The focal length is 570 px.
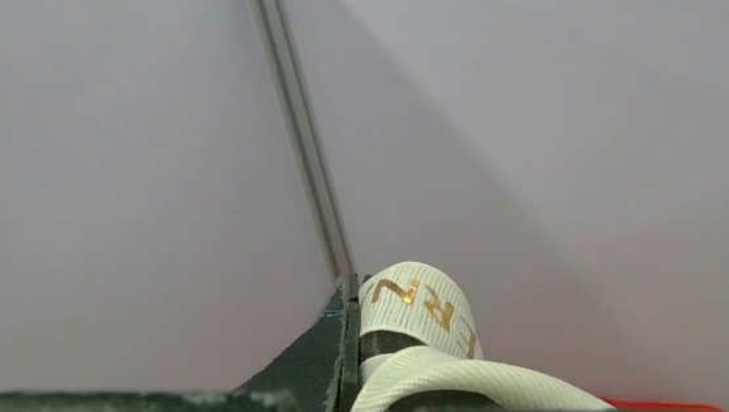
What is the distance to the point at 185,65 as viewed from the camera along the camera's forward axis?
0.56 m

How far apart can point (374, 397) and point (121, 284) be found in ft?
1.51

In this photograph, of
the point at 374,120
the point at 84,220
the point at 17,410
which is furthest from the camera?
the point at 374,120

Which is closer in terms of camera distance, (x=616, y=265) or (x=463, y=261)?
(x=616, y=265)

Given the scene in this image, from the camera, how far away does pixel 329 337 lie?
9.7cm

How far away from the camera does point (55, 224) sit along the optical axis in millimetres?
425

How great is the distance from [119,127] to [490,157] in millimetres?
414

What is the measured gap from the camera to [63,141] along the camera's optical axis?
436 mm

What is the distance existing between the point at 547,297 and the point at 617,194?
16.7 cm

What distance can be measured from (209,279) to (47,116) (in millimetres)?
226

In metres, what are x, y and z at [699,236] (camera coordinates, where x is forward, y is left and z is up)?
(0.625, -0.375, -0.035)

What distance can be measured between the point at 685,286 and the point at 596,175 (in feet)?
0.56

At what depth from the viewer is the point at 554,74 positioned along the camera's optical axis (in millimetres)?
617

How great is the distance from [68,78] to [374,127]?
375mm

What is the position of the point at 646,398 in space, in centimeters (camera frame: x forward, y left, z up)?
(73.2, -37.2, -25.4)

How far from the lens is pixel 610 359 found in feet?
2.39

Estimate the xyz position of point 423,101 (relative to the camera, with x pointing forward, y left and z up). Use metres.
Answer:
(0.688, -0.072, 0.127)

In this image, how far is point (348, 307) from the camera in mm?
114

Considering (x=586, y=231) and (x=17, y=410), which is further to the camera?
(x=586, y=231)

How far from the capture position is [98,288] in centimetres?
45.8

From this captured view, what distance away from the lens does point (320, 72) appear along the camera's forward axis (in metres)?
0.72

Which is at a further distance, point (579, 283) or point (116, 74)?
point (579, 283)

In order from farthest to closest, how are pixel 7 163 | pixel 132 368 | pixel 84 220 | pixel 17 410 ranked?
pixel 132 368 > pixel 84 220 > pixel 7 163 > pixel 17 410
